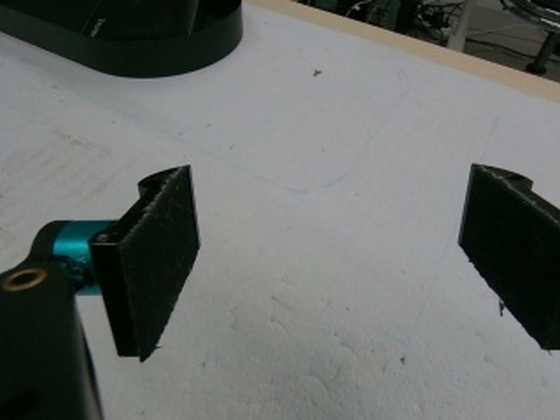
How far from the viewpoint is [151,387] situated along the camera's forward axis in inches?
6.22

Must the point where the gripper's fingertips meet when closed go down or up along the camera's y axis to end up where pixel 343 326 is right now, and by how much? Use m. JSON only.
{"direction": "down", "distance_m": 0.045}

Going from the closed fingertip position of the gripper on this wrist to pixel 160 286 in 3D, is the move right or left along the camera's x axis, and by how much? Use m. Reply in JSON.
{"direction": "left", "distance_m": 0.042}

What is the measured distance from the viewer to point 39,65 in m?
0.313

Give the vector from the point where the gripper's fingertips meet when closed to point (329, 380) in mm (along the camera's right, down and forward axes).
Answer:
(7, 64, 47)

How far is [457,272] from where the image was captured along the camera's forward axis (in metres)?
0.193

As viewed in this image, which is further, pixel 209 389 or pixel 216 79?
pixel 216 79

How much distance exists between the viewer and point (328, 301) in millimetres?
182

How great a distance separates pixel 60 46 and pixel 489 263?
34.7 cm

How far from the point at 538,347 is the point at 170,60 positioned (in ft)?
0.980

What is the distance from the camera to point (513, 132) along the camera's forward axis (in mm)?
266

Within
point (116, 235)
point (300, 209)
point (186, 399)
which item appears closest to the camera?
point (116, 235)

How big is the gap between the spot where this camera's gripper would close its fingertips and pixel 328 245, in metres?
0.092

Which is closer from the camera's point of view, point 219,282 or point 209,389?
point 209,389

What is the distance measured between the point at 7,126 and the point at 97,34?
11.2cm

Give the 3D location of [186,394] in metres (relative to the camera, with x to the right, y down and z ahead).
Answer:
(-0.038, 0.075, 0.156)

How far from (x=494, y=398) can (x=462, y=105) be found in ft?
0.699

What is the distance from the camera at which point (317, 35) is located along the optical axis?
352 millimetres

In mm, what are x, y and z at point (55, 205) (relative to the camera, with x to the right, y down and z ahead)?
(-127, -2, 220)

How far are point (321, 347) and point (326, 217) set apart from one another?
0.243ft

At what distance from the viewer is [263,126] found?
266 millimetres

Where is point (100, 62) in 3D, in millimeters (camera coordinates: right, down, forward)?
(-138, -114, 299)

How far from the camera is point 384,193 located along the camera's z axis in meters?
0.227

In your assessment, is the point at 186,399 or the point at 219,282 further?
the point at 219,282

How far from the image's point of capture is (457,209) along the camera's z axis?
22.0 centimetres

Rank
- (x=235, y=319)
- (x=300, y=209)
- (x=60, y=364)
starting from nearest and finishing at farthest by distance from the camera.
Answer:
(x=60, y=364), (x=235, y=319), (x=300, y=209)

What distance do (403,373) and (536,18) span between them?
0.885m
